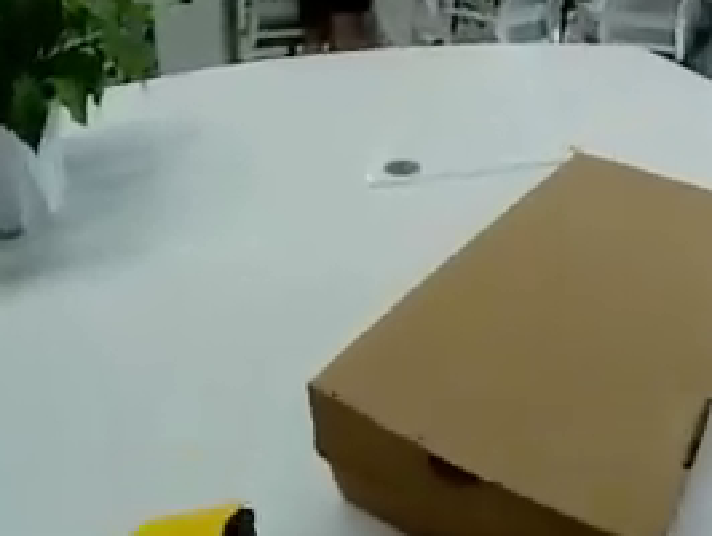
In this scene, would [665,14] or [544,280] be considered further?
[665,14]

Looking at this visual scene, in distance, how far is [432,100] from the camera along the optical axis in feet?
2.663

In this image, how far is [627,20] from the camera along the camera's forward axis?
9.066 feet

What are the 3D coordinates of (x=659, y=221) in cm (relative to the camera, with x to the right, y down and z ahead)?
(19.0, -3.1, 32.0)

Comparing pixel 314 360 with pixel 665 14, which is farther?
pixel 665 14

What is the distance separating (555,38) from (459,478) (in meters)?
2.942

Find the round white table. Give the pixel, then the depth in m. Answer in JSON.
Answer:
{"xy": [172, 322], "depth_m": 0.434}

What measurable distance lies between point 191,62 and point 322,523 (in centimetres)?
310.3

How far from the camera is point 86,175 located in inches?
27.59

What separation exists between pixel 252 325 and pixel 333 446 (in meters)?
0.187

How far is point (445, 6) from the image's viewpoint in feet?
9.129

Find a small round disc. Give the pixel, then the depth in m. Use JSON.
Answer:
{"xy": [397, 170], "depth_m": 0.614}

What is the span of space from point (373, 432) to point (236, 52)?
3.268 metres

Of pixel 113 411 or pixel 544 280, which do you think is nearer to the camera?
pixel 544 280

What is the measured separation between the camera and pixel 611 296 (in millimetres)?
266

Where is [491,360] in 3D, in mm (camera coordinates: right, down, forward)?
(58, 40, 241)

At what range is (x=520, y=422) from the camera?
210 mm

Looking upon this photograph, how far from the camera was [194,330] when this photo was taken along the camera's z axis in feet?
1.392

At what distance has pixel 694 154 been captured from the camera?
0.619 m
